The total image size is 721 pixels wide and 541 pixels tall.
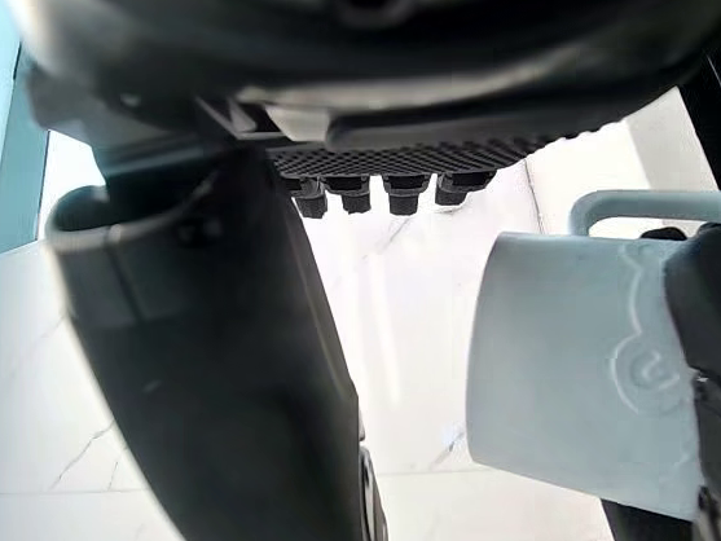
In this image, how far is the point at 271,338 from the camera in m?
0.061

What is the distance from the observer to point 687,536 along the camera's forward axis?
83 millimetres

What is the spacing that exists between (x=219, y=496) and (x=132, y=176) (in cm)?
4.9

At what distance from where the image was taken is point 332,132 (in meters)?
0.067

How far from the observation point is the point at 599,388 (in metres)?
0.079

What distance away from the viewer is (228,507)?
0.061 m

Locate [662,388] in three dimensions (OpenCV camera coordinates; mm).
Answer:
(58, 23, 72)

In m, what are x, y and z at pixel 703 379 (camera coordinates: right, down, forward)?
(0.059, 0.019, 0.064)

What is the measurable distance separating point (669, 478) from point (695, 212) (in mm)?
92

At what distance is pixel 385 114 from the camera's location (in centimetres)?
6.4

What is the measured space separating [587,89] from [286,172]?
0.061 meters

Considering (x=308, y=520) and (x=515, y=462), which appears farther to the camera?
(x=515, y=462)

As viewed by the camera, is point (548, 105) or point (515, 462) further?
point (515, 462)

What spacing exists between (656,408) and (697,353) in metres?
0.014

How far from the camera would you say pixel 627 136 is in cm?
26.6

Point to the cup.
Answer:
[576,379]

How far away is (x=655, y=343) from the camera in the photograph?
0.240ft
